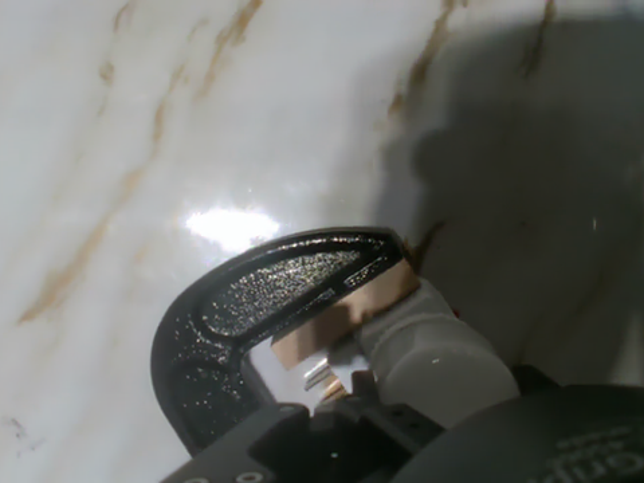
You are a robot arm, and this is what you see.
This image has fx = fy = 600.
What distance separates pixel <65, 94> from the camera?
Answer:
around 297 mm
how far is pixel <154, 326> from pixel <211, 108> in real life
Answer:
around 111 mm
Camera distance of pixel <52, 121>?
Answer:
around 297 mm
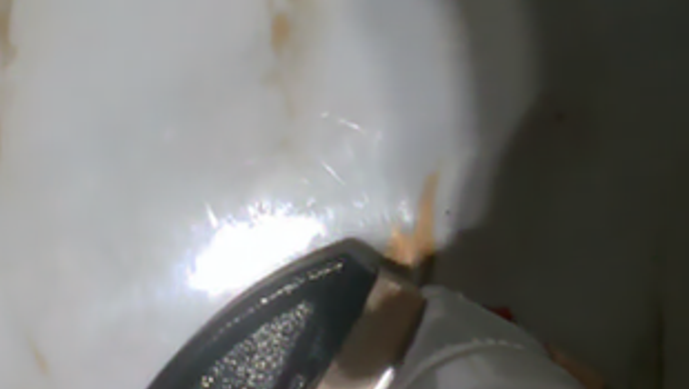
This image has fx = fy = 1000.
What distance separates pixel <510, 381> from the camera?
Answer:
around 196 mm
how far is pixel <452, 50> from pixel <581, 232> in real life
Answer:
around 68 mm
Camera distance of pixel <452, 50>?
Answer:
around 304 mm
